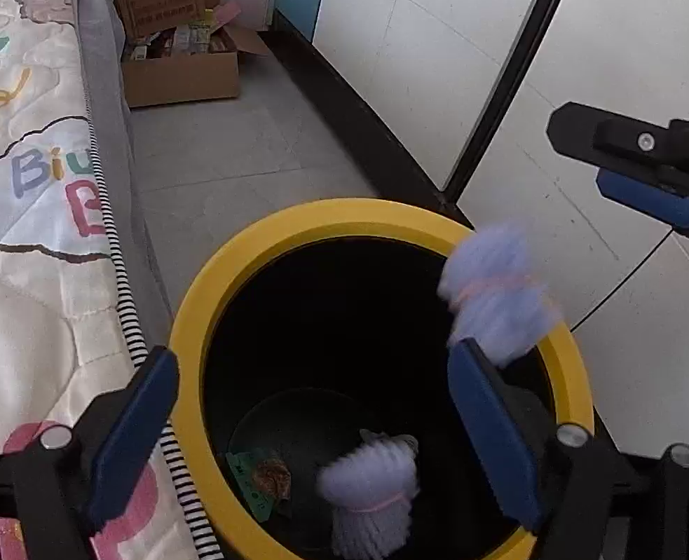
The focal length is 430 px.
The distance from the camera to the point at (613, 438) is 64.6 cm.
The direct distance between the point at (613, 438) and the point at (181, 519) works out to 77.9 cm.
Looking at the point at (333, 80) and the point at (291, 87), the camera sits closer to the point at (333, 80).
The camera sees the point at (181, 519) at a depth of 14.6 cm.
